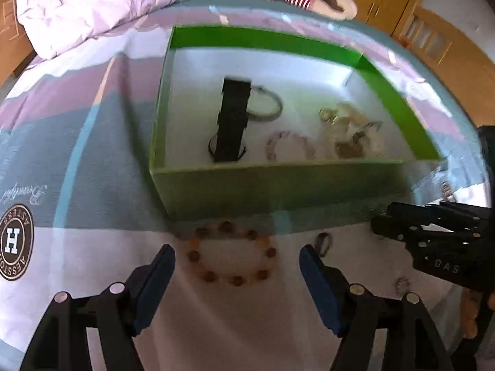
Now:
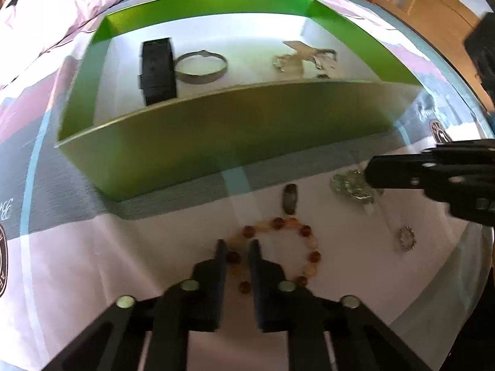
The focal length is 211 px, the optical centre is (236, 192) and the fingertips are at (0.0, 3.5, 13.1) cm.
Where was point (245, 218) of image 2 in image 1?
[287, 255]
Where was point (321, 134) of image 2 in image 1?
[355, 193]
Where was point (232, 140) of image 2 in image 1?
[285, 192]
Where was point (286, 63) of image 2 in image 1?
[334, 122]
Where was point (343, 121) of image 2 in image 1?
[373, 184]
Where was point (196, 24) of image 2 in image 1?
[256, 58]
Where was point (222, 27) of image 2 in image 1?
[278, 65]
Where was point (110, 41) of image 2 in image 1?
[173, 55]
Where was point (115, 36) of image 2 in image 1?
[178, 49]
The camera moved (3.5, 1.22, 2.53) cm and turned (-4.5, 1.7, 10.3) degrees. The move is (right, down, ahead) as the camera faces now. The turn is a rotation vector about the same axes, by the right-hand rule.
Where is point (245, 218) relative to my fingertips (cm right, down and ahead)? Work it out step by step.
Same point in image 1: (287, 255)
Lens distortion: too large to triangulate
Depth by eye ≈ 13.3 cm
Right of the camera = (x - centre x) · depth / focal length = (245 - 236) · 13.3 / 211 = 0.6 cm
Down from the camera = (y - centre y) · depth / focal length = (218 - 192) · 13.3 / 211 = 1.6 cm
From the fingertips = (right, down, depth) - fingertips = (0.6, 1.6, 13.3) - (0.0, 3.5, 13.1) = (0.6, -1.9, 0.2) cm
Is that point where the fingertips would close? maybe
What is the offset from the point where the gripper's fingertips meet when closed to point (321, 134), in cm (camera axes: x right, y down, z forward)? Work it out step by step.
Same point in image 1: (355, 193)
Lens distortion: too large to triangulate
Depth by eye ≈ 14.1 cm
Right of the camera ≈ 6.2 cm
Down from the camera ≈ -4.3 cm
From the fingertips = (right, down, depth) - fingertips = (6.2, -4.3, 14.1) - (0.0, 3.5, 13.1) = (6.2, -7.8, 1.0) cm
Is that point where the fingertips would close? no
